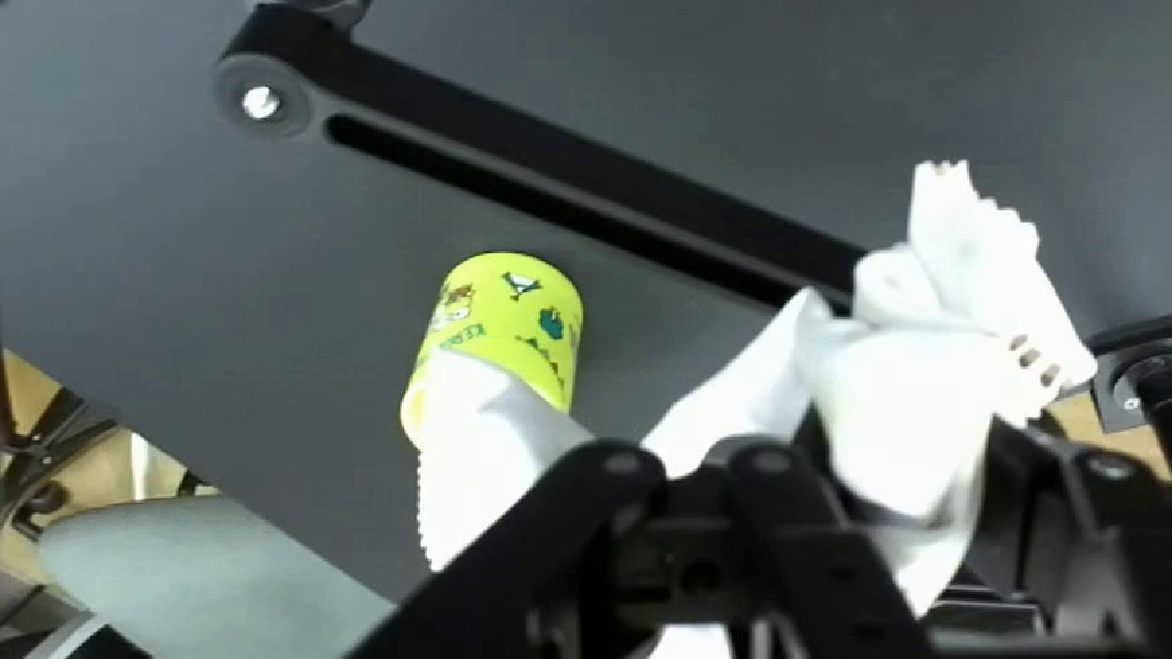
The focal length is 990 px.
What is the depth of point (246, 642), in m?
1.550
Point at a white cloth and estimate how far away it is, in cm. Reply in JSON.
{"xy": [907, 401], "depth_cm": 14.7}
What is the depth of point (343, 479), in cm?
72.9
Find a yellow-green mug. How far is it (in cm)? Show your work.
Pixel: (509, 318)
Endpoints: (425, 334), (576, 356)
Span in the image = √((576 − 425)² + (356 − 334)²) = 153 px
Physical span ≈ 8.3 cm
Distance from the camera = focal length × physical span / span in the image = 990 × 8.3 / 153 = 53.7 cm
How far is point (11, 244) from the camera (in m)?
0.581
